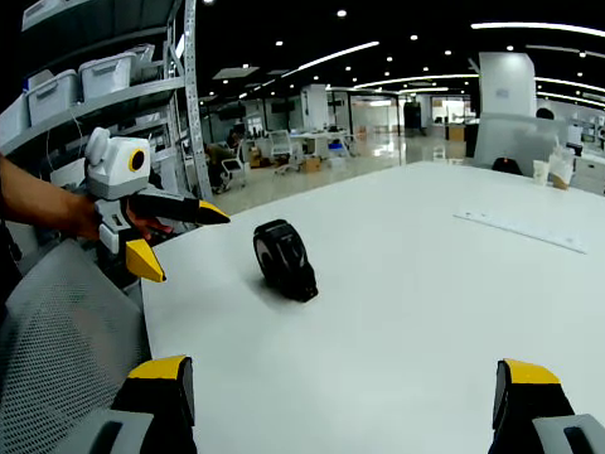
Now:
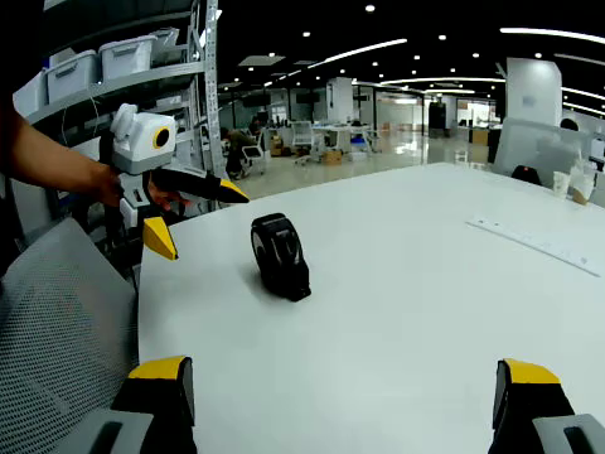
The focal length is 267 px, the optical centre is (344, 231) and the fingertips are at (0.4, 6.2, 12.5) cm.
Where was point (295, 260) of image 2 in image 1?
[300, 263]
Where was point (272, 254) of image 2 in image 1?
[279, 258]
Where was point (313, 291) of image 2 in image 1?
[320, 291]
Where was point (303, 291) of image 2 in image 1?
[310, 292]
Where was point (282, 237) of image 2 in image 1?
[288, 242]
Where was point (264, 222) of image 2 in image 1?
[267, 229]
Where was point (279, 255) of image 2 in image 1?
[285, 259]
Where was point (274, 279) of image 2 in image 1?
[281, 282]
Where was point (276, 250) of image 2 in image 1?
[282, 254]
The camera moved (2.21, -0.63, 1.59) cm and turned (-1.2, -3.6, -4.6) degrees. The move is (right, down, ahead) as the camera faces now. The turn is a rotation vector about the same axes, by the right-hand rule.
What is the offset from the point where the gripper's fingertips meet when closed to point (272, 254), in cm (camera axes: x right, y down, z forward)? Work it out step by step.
Same point in image 1: (279, 258)
Lens distortion: small
Corrected for the turn = (279, 258) rotated by (1.2, 3.6, 4.6) degrees = (295, 247)
Disparity in x = 295 - 272 = 23 px
Pixels from centre = 295 - 344 = -49 px
Depth = (focal length * move right - pixels from centre * move ahead) / disparity = (267 * 2.21 - (-49) * 1.59) / 23 = (590.07 - (-77.91)) / 23 = 667.98 / 23 = 29.0 cm
Right of the camera ≈ -8.0 cm
Down from the camera ≈ 2.5 cm
From the fingertips = (right, down, depth) - fingertips = (-8.0, 2.5, 29.0) - (0.4, 6.2, 12.5) = (-8.4, -3.7, 16.5) cm
Between the fingers? no
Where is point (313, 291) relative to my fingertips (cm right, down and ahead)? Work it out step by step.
Same point in image 1: (320, 291)
Lens distortion: small
Corrected for the turn = (320, 291) rotated by (1.2, 3.6, 4.6) degrees = (332, 283)
Disparity in x = 332 - 313 = 19 px
Pixels from centre = 332 - 344 = -12 px
Depth = (focal length * move right - pixels from centre * move ahead) / disparity = (267 * 2.21 - (-12) * 1.59) / 19 = (590.07 - (-19.08)) / 19 = 609.15 / 19 = 32.1 cm
Right of the camera ≈ -3.9 cm
Down from the camera ≈ 7.4 cm
From the fingertips = (right, down, depth) - fingertips = (-3.9, 7.4, 32.1) - (0.4, 6.2, 12.5) = (-4.3, 1.2, 19.6) cm
Between the fingers? no
